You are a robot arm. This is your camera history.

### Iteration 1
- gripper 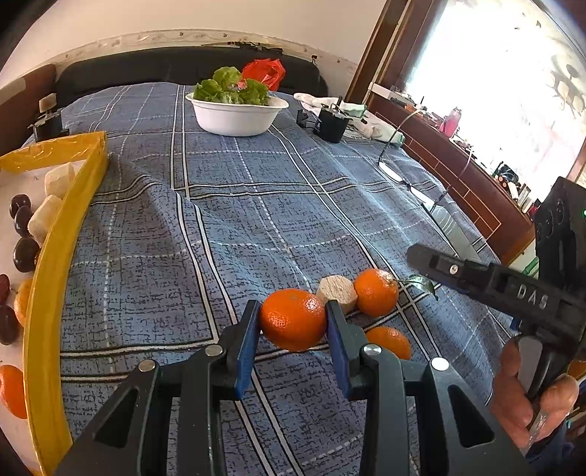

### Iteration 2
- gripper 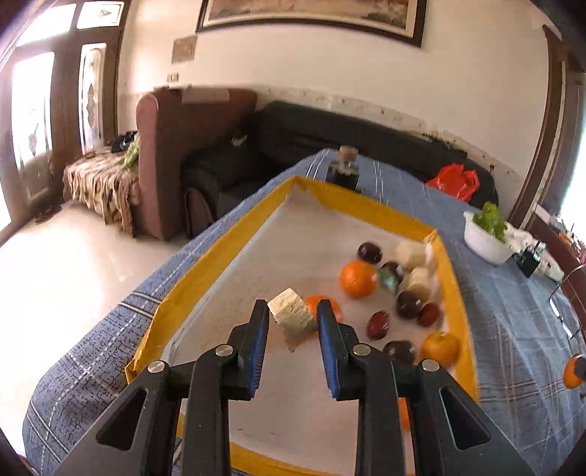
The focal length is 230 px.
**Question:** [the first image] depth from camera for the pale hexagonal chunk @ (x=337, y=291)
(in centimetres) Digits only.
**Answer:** 15.3

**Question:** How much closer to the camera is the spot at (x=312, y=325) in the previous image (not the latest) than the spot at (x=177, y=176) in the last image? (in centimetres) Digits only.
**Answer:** 106.1

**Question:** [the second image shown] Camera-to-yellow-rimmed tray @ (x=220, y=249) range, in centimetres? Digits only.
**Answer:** 18.1

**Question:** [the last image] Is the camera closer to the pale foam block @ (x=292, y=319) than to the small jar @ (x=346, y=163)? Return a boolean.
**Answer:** true

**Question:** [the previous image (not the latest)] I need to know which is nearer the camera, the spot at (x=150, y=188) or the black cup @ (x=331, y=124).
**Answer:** spot at (x=150, y=188)

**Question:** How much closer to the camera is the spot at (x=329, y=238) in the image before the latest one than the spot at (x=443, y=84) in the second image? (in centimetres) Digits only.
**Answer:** 88.3

